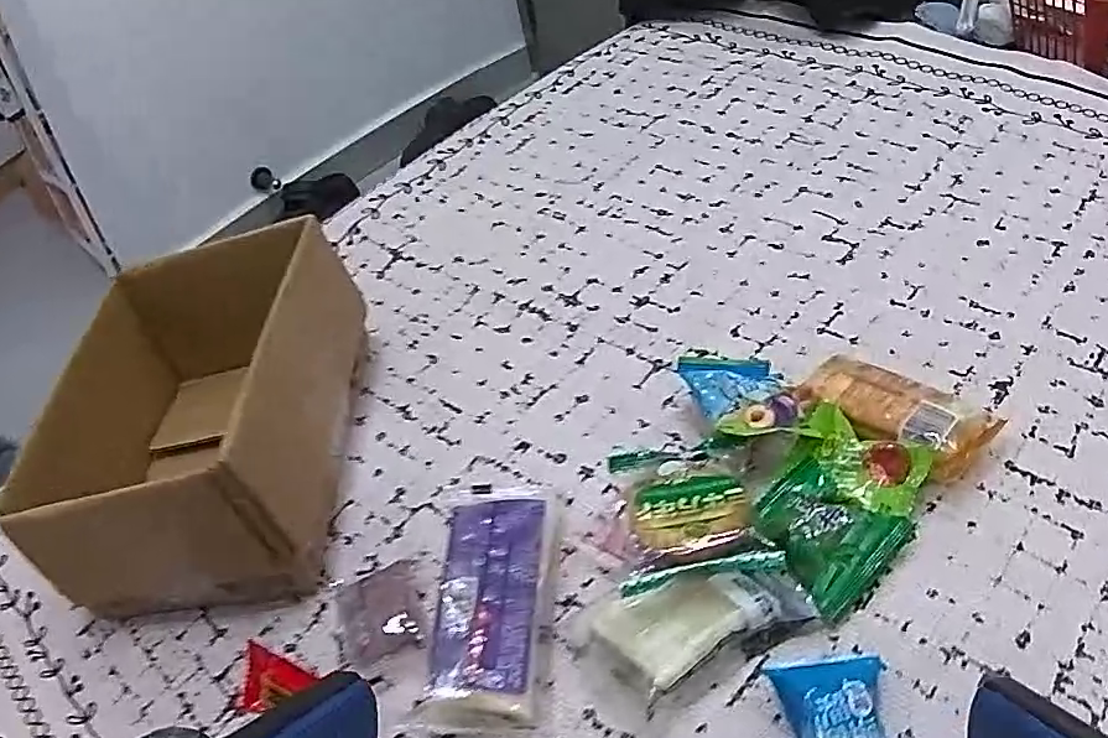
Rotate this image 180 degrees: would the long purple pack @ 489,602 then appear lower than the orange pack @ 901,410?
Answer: no
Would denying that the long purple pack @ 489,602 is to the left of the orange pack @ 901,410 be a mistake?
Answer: yes
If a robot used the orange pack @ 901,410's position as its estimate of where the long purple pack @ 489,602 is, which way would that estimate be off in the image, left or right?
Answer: right
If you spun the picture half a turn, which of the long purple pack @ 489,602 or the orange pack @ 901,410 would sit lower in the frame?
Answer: the orange pack
